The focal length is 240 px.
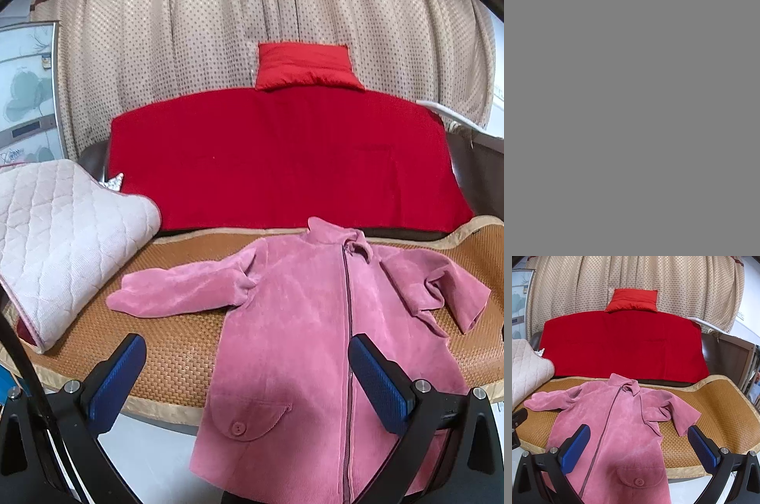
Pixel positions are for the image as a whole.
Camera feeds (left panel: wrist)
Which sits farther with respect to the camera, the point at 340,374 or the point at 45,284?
the point at 45,284

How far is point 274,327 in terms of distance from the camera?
0.35 metres

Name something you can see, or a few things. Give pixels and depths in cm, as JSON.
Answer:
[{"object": "red cloth", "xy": [286, 163], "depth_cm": 69.8}, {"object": "beige dotted curtain", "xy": [177, 70], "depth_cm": 80.1}]

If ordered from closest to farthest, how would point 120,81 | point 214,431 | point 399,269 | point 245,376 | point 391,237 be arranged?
point 214,431 → point 245,376 → point 399,269 → point 391,237 → point 120,81

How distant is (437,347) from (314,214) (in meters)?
0.50

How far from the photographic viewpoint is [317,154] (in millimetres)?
679

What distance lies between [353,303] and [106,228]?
1.909 ft

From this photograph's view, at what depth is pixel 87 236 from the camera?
1.599ft

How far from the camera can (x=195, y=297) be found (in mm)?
384

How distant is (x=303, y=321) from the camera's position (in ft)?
1.18

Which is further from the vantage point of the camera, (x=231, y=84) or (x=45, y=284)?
(x=231, y=84)

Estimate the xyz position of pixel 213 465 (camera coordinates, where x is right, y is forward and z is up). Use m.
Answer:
(-0.043, 0.192, -0.248)

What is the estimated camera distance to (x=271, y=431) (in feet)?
0.72

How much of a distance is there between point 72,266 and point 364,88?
1019mm

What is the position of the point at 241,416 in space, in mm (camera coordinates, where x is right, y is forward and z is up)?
(-12, 246, -204)

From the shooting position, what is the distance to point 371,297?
0.38 meters

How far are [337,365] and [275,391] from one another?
94 mm

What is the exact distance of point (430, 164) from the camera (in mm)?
616
